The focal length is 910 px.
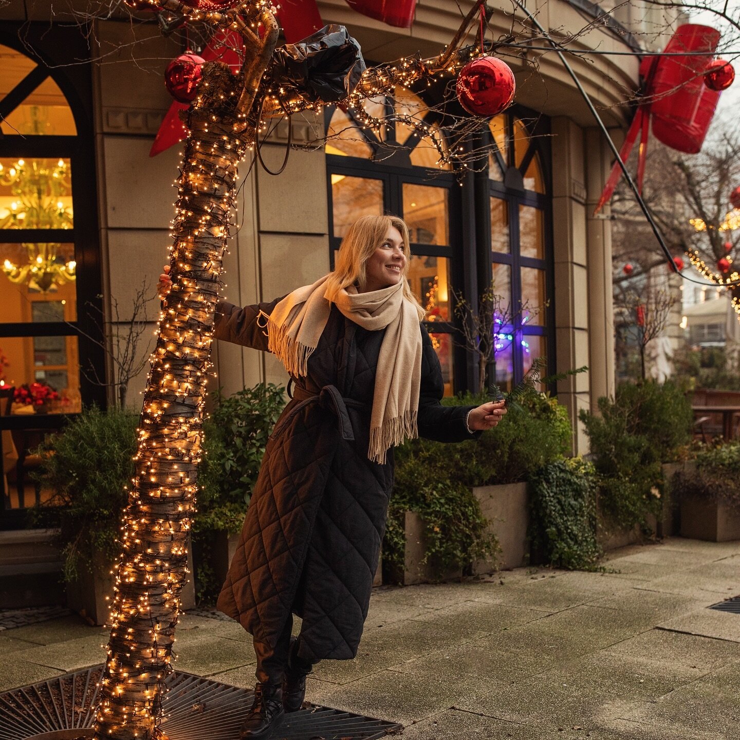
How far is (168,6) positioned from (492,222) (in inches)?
275

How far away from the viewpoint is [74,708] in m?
4.25

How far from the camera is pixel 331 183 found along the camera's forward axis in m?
8.52

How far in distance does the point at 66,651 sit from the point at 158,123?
4.17 metres

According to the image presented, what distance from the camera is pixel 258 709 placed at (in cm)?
379

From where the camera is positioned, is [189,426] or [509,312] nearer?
[189,426]

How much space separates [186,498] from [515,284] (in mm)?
7529

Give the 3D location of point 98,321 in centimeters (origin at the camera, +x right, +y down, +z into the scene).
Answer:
(-220, -39, 740)

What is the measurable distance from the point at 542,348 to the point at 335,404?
791cm

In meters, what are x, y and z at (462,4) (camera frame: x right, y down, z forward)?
(0.83, -3.27, 8.17)

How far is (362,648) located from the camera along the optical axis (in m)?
5.26

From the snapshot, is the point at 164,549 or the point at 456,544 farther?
the point at 456,544

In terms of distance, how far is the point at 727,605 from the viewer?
622cm

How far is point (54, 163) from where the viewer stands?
24.6 ft

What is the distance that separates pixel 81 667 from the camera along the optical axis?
4969mm

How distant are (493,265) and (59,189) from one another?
4845 millimetres

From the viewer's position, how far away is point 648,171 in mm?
23469

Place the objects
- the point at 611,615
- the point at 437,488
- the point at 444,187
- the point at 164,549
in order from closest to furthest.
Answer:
the point at 164,549
the point at 611,615
the point at 437,488
the point at 444,187

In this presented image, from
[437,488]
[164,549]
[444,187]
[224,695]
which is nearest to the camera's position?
[164,549]

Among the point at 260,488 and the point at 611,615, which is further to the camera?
the point at 611,615

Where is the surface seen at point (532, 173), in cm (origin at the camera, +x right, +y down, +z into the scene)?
(198, -240, 1112)

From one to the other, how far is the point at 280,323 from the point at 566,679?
2332 millimetres

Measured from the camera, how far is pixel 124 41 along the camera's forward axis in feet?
23.9
